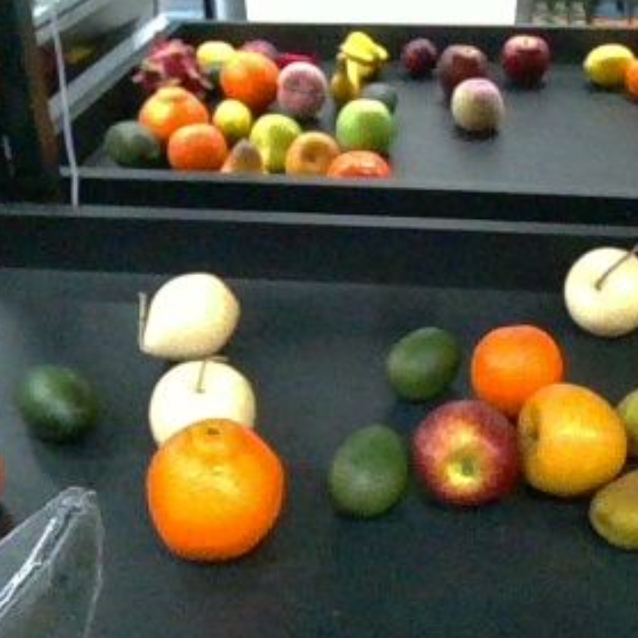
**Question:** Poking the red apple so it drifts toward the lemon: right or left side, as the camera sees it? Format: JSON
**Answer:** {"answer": "left"}

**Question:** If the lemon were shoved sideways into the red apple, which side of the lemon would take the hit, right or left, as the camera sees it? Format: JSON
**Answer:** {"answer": "left"}

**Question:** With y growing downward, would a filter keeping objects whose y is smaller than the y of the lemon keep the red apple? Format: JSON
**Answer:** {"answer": "no"}

